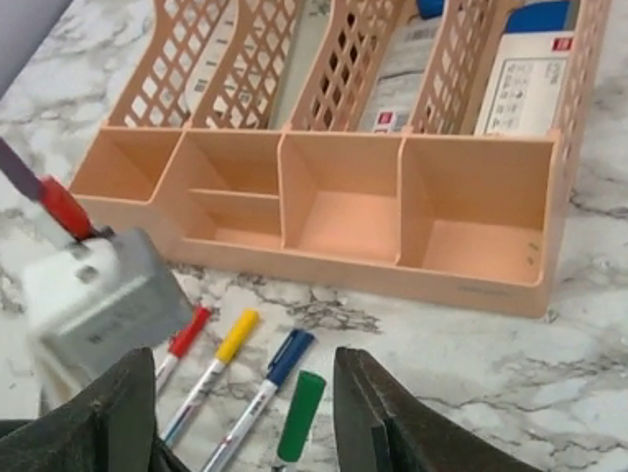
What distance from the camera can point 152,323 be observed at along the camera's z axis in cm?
19.2

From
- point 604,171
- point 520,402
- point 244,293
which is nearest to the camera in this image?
point 520,402

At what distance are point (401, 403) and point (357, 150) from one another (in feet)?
1.016

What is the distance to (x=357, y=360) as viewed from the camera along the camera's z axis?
130mm

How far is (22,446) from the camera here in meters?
0.085

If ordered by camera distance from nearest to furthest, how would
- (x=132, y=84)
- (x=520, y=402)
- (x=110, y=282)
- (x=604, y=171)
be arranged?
1. (x=110, y=282)
2. (x=520, y=402)
3. (x=604, y=171)
4. (x=132, y=84)

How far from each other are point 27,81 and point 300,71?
1.320 feet

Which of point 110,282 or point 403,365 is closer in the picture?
point 110,282

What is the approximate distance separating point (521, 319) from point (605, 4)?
0.815 ft

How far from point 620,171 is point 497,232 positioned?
85 mm

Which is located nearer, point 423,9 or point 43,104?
point 423,9

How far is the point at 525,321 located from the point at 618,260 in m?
0.065

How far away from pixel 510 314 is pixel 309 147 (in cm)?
16.1

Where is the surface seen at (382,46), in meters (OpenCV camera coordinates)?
(0.053, -0.150, 0.530)

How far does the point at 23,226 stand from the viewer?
0.601 meters

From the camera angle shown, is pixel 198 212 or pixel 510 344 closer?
pixel 510 344

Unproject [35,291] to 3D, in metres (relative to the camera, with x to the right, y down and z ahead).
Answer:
(-0.085, 0.017, 0.191)

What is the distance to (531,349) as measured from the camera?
0.378 metres

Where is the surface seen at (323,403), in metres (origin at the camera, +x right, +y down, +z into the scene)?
(0.005, 0.106, 0.403)

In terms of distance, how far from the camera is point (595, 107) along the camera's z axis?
0.454 metres

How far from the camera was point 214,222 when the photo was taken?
487 millimetres

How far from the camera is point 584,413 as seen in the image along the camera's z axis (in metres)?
0.350

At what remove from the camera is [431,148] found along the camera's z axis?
0.378 m
